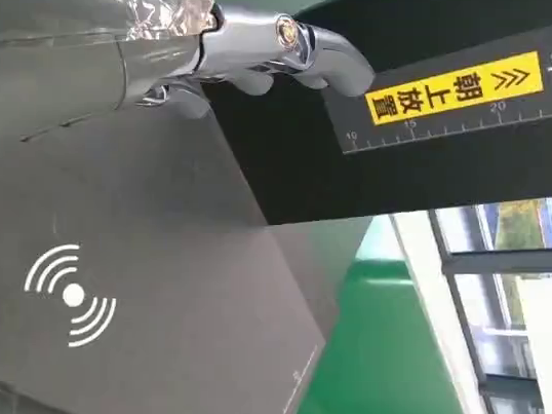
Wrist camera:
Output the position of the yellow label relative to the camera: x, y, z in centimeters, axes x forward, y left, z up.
(20.1, -10.9, 5.7)

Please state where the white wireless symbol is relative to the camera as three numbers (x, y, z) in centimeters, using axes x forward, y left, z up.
(20.6, 9.6, -2.7)

